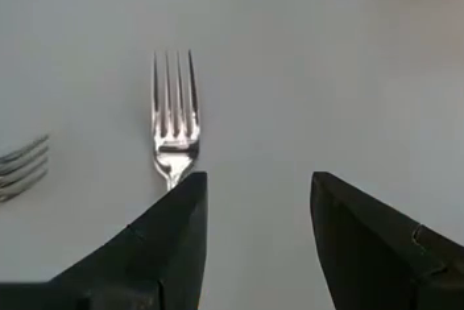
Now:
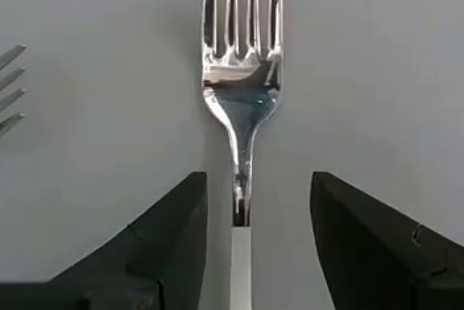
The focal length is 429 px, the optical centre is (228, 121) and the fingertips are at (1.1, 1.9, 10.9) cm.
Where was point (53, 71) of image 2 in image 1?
[65, 148]
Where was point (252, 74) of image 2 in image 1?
[184, 143]
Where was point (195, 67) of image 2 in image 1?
[150, 142]
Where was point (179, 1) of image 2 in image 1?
[134, 107]
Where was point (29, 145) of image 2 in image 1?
[52, 194]
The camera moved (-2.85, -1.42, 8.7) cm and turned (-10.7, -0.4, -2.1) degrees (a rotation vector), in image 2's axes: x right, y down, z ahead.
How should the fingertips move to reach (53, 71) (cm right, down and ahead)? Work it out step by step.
In image 1: (65, 148)
Lens distortion: small, but the parallax is too slight for a reliable depth
Depth ~ 13.0 cm
Right of the camera = (x - centre x) * depth / focal length = (53 - 228) * 13.0 / 429 = -5.3 cm
Down from the camera = (y - centre y) * depth / focal length = (71 - 121) * 13.0 / 429 = -1.5 cm
Offset = (right, down, depth) - fingertips = (-5.3, -1.5, 13.0) - (1.1, 1.9, 10.9) = (-6.4, -3.4, 2.1) cm
Between the fingers? no
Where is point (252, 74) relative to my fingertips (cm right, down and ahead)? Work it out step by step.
In image 1: (184, 143)
Lens distortion: small
Corrected for the turn = (184, 143) rotated by (10.7, 0.4, 2.1) degrees = (187, 61)
Shift in x = 187 - 252 = -65 px
Pixels from centre = 187 - 228 = -41 px
Depth = (focal length * move right - pixels from centre * move ahead) / shift = (429 * (-2.85) - (-41) * 8.7) / (-65) = (-1222.65 - (-356.7)) / (-65) = -865.95 / (-65) = 13.3 cm
Right of the camera = (x - centre x) * depth / focal length = (252 - 228) * 13.3 / 429 = 0.7 cm
Down from the camera = (y - centre y) * depth / focal length = (74 - 121) * 13.3 / 429 = -1.5 cm
Offset = (right, down, depth) - fingertips = (0.7, -1.5, 13.3) - (1.1, 1.9, 10.9) = (-0.4, -3.4, 2.4) cm
Between the fingers? no
